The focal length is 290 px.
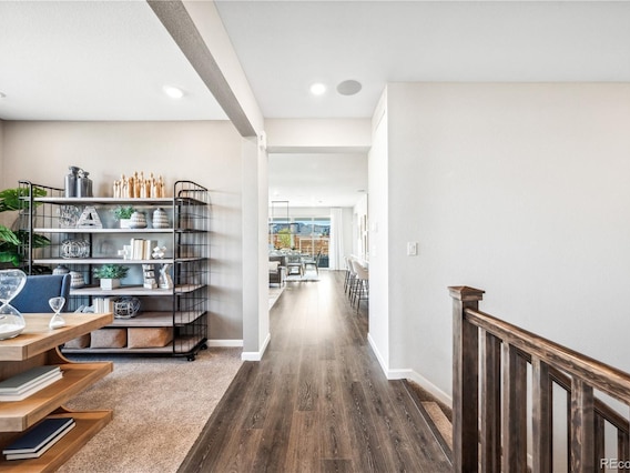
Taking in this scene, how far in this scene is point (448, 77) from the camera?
247 cm

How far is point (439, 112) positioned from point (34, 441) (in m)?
3.64

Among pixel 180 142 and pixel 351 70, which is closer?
pixel 351 70

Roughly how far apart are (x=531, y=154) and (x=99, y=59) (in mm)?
3699

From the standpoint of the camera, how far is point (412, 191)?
253 centimetres

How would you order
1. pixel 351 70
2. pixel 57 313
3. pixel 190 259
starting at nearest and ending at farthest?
pixel 57 313
pixel 351 70
pixel 190 259

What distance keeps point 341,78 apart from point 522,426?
2.58m

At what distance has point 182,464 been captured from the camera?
5.18 feet

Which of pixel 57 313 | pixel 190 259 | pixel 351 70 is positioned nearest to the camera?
pixel 57 313

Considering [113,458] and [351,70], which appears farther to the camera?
[351,70]

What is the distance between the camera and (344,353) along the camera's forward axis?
3.07 metres

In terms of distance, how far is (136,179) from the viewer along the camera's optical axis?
3.13m

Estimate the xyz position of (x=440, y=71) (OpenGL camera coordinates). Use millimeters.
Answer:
(1058, 1382, -2390)

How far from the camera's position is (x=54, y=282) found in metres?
2.11

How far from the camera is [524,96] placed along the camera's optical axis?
2.56 metres

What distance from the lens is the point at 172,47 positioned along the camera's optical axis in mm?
2127

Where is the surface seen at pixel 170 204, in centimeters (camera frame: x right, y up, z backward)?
(-164, 36, -326)

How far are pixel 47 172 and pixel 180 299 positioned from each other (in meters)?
2.11

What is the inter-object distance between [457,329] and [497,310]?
146 cm

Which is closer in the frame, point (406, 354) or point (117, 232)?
point (406, 354)

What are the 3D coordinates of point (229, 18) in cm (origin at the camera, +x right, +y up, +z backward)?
(-55, 140, -184)

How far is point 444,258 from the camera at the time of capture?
252 cm

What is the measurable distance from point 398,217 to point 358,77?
126 centimetres
